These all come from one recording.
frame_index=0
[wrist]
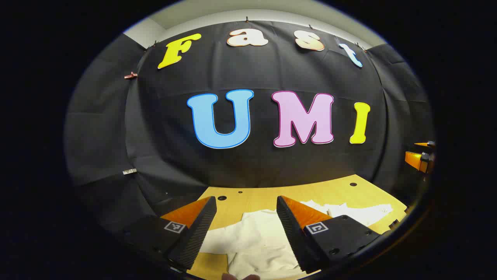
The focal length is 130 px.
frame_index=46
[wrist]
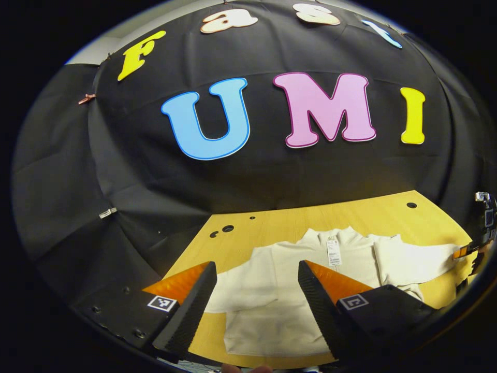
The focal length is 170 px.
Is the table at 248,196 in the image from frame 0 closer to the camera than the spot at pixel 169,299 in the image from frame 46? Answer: No
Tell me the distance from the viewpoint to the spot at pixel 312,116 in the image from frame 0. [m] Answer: 0.573
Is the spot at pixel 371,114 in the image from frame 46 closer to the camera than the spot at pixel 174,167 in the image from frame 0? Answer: Yes
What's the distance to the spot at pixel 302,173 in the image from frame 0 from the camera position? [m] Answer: 0.684
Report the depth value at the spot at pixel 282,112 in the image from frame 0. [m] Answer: 0.580
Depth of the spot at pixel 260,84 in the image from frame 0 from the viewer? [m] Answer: 0.552
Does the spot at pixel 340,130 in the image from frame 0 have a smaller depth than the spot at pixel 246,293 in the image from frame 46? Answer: No
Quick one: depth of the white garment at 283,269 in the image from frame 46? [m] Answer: 0.418
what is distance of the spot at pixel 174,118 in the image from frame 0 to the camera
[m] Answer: 0.613
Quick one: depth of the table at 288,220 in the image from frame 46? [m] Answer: 0.685
